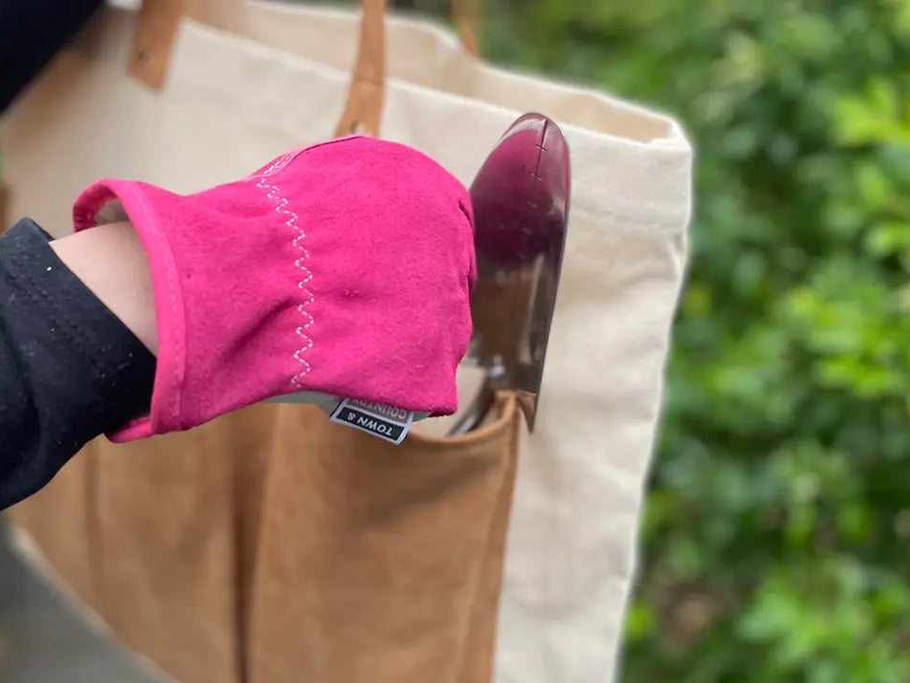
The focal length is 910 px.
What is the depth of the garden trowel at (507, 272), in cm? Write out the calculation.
Endpoints: (553, 122), (529, 428)
True size: about 15.8 cm
Size in the image = sqrt((553 - 529)^2 + (428 - 122)^2) = 307 px
Depth = focal length * true size / size in the image = 910 * 15.8 / 307 = 46.8 cm
